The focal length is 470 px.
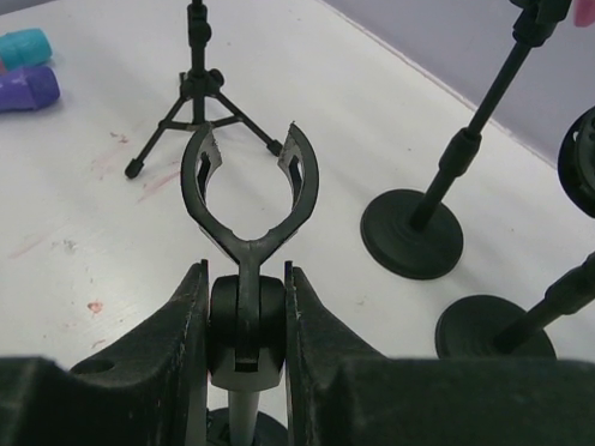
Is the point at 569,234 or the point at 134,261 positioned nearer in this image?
the point at 134,261

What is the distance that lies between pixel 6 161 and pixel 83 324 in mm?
220

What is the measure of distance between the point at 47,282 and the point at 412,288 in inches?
13.79

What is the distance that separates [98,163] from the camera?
0.509 metres

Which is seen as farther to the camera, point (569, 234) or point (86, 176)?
point (569, 234)

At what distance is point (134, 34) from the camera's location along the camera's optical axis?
0.652 m

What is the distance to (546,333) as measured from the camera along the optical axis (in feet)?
1.499

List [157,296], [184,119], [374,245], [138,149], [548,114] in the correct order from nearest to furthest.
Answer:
[157,296] → [374,245] → [138,149] → [184,119] → [548,114]

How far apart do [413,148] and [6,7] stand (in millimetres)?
635

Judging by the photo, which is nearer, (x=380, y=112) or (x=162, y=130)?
(x=162, y=130)

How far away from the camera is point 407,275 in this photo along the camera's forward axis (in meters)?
0.483

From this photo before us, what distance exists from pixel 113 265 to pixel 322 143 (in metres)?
0.284

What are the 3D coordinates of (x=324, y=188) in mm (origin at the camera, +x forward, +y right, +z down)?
(538, 30, -39)

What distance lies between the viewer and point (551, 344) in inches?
17.77

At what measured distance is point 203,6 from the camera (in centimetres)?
42.3

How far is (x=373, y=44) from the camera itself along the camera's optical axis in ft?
2.374

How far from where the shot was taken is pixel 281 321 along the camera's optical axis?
11.6 cm

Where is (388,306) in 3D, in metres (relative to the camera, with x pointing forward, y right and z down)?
(0.464, 0.087, 0.081)

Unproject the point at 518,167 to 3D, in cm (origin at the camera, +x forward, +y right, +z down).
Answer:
(60.9, 28.0, -7.1)

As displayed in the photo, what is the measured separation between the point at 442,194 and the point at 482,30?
30.6 cm

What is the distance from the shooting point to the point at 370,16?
0.746m

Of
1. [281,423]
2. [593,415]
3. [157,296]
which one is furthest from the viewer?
[157,296]

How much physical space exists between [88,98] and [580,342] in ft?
1.987
